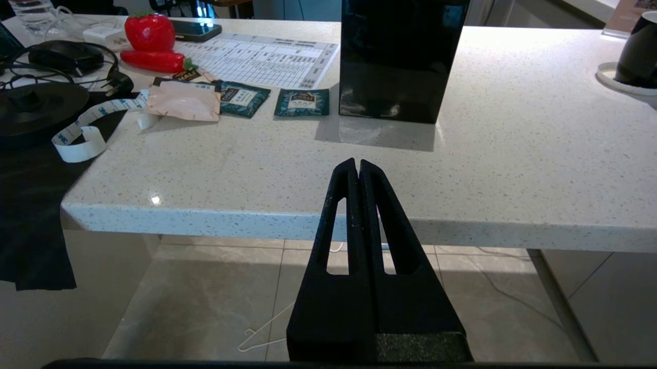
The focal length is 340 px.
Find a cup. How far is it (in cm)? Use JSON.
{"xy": [637, 62], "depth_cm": 50.3}
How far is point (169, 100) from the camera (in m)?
0.43
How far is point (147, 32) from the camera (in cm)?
56.2
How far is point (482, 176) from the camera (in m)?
0.37
